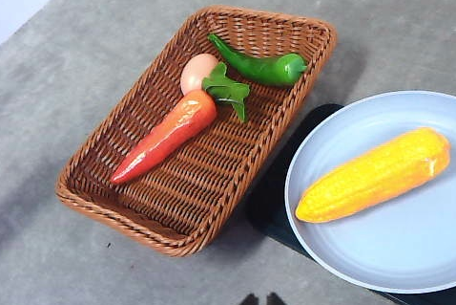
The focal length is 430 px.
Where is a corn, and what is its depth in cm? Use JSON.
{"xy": [373, 175], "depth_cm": 35.4}
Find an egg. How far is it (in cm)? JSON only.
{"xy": [197, 70], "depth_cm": 48.3}
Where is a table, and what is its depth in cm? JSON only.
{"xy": [62, 291], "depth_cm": 44.1}
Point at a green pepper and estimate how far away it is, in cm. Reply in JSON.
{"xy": [262, 65], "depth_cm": 46.4}
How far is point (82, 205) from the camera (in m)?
0.41
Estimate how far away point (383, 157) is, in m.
0.36
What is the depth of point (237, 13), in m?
0.49
